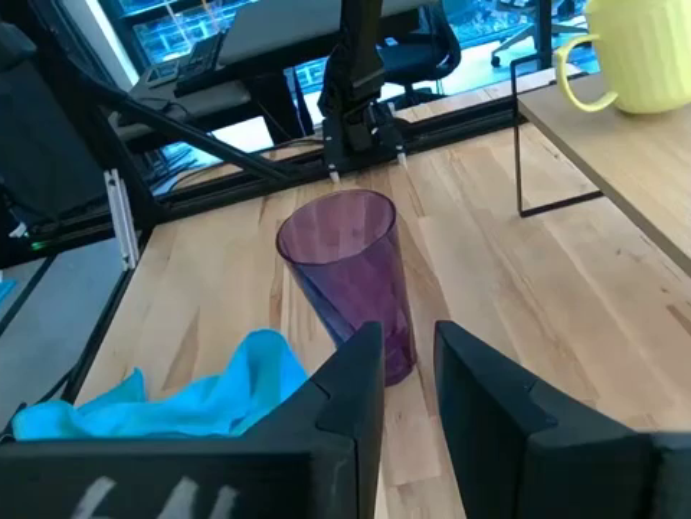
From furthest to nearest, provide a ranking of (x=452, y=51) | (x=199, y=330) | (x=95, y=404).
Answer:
1. (x=452, y=51)
2. (x=199, y=330)
3. (x=95, y=404)

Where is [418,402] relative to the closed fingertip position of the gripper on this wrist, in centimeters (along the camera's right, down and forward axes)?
(4.5, 10.2, 28.0)

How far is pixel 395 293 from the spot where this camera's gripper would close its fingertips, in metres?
0.236

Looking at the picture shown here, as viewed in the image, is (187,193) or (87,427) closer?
(87,427)

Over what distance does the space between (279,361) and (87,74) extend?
1.577 ft

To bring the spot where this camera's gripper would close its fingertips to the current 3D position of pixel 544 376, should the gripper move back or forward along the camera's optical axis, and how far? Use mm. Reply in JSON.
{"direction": "forward", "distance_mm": 264}

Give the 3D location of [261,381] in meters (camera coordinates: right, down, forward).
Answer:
(-0.077, 0.113, 0.436)

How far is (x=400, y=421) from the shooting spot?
0.379 metres

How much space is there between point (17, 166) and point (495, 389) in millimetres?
3271

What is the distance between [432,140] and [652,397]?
491 millimetres

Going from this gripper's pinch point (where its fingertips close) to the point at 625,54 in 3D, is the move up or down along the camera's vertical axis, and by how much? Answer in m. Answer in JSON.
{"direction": "up", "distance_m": 0.167}

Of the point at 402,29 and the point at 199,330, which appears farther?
the point at 402,29

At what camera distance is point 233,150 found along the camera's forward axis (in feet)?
2.378

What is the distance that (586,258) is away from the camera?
457 millimetres

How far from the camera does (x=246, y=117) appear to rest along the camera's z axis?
102.8 centimetres

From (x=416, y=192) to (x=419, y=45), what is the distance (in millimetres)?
2142

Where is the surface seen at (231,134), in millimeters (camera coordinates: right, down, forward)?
(-252, -276, 1047)

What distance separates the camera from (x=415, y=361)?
0.419 meters

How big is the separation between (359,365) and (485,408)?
2.2cm

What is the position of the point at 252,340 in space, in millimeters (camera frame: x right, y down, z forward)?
(-87, 77, 445)

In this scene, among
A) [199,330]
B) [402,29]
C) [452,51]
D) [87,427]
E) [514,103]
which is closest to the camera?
[87,427]

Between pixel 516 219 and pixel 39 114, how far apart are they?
9.323 feet

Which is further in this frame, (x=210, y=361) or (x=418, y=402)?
(x=210, y=361)

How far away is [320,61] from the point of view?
3.197 ft

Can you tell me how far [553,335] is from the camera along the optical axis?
40.0 cm

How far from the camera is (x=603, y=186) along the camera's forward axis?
0.316m

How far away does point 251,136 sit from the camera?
3.390ft
